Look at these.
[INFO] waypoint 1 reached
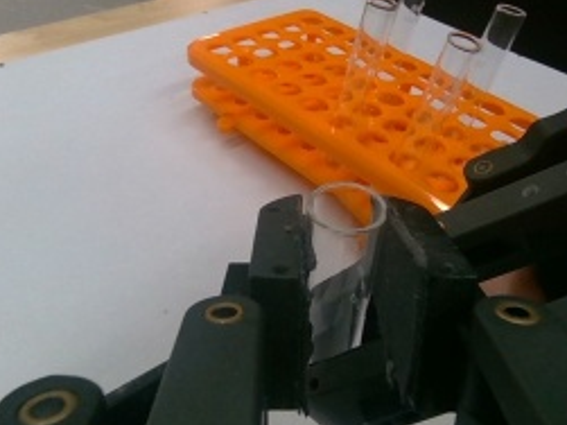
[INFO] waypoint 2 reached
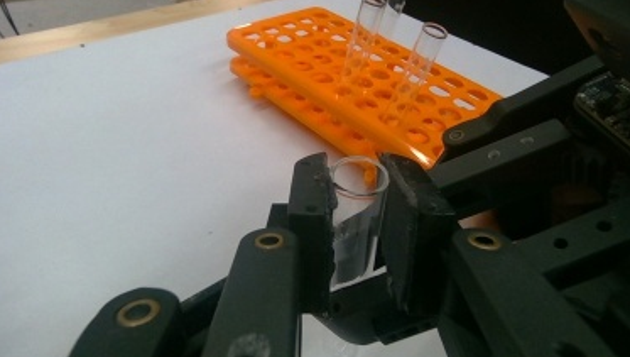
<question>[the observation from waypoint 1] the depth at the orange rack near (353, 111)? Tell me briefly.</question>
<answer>Depth: 281 mm.</answer>
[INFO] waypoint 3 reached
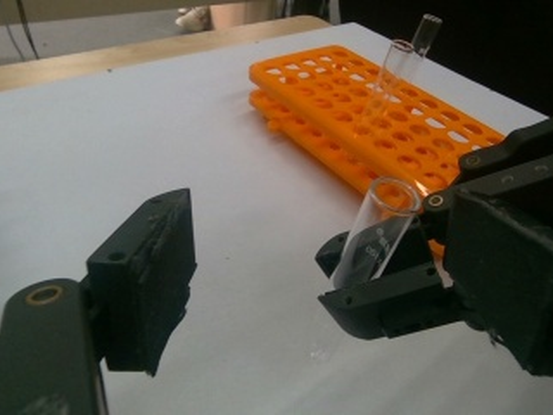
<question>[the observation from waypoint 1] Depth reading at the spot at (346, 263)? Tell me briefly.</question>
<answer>Roughly 99 mm from the viewpoint.</answer>
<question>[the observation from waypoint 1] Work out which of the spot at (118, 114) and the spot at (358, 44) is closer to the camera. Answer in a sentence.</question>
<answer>The spot at (358, 44) is closer.</answer>
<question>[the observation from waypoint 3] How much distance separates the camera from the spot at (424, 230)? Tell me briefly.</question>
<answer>Around 137 mm.</answer>
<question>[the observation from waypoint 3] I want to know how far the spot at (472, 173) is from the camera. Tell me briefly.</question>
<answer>Looks like 139 mm.</answer>
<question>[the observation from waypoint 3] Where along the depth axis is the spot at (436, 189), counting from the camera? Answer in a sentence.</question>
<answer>The depth is 247 mm.</answer>
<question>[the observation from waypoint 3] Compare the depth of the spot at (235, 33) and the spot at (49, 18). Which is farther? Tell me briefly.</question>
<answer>the spot at (49, 18)</answer>
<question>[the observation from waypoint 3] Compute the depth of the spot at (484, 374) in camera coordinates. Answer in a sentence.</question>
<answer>The camera is 209 mm from the spot at (484, 374).</answer>
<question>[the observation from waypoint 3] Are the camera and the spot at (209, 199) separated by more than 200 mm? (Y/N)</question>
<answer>Y</answer>
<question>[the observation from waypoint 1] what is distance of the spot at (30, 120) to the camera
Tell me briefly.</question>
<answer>340 mm from the camera.</answer>
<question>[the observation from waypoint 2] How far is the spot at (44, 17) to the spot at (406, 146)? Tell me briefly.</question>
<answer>2172 mm or so.</answer>
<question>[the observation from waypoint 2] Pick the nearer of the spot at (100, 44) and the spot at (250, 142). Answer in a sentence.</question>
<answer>It's the spot at (250, 142).</answer>
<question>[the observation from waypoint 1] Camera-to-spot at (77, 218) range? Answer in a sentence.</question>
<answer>It's about 276 mm away.</answer>
